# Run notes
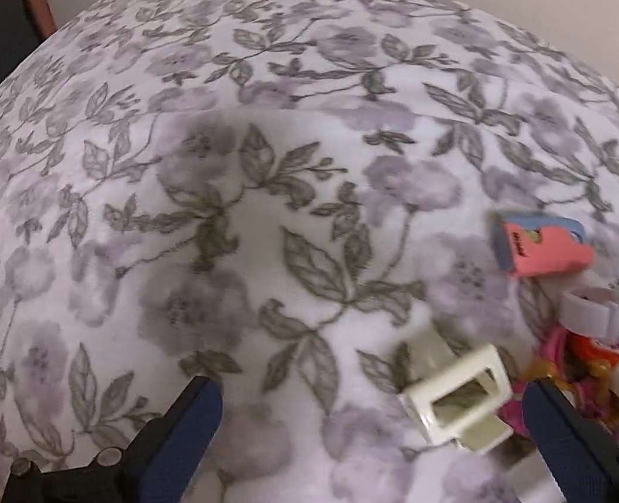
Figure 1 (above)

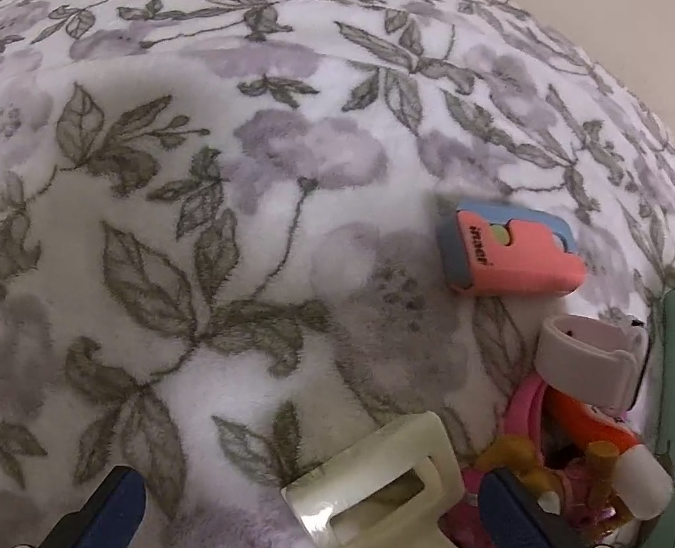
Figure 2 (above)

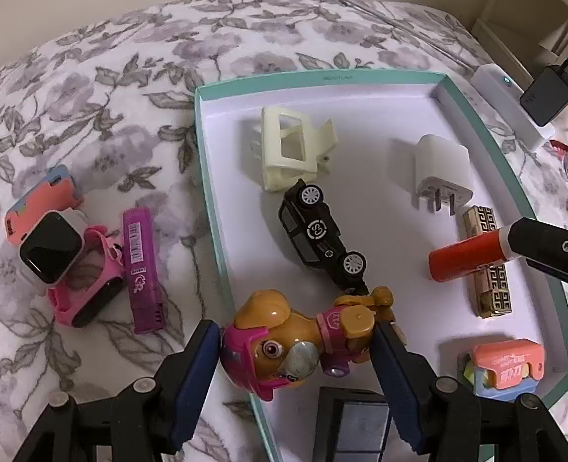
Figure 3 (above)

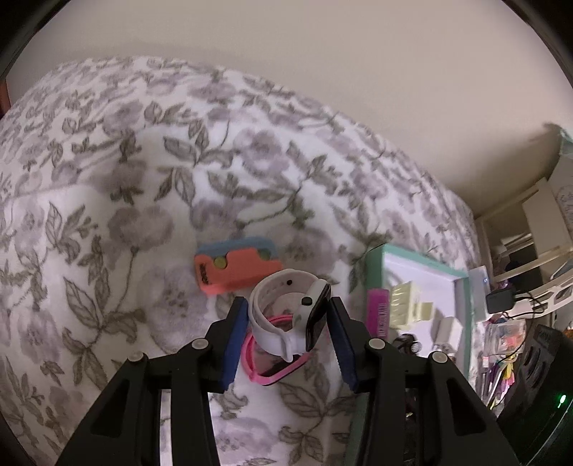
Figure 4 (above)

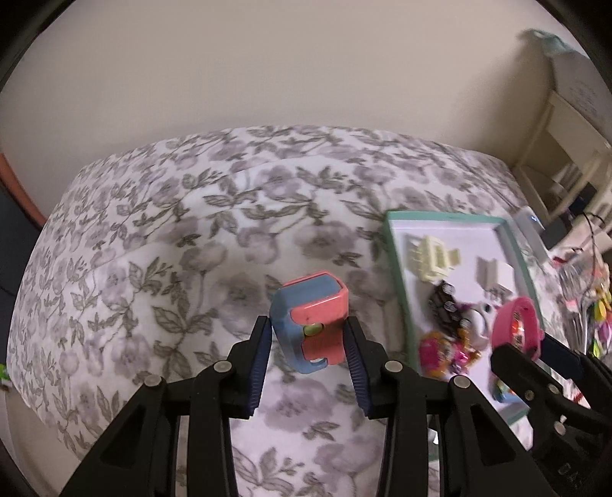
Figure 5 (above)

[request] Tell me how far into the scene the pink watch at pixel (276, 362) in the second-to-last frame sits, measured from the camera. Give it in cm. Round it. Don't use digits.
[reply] seventeen centimetres
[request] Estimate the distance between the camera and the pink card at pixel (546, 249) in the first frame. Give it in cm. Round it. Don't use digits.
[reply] nineteen centimetres
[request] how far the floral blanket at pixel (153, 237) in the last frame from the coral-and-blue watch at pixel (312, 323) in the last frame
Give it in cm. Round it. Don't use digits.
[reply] thirty-one centimetres
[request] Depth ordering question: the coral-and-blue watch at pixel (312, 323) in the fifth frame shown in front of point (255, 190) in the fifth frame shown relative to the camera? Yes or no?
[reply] yes
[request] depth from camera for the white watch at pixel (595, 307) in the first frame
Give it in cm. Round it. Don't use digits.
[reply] fifteen centimetres
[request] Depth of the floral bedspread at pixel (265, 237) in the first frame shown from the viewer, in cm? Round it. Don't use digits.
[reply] twenty-three centimetres
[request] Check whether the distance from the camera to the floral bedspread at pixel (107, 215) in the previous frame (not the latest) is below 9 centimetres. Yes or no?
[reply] no
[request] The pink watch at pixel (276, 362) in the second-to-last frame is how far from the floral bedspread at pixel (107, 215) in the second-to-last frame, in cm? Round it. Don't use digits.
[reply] twenty-one centimetres
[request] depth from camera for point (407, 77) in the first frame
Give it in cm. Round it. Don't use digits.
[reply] twenty-nine centimetres
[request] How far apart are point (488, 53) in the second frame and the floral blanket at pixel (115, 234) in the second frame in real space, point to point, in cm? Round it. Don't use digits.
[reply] twenty-seven centimetres
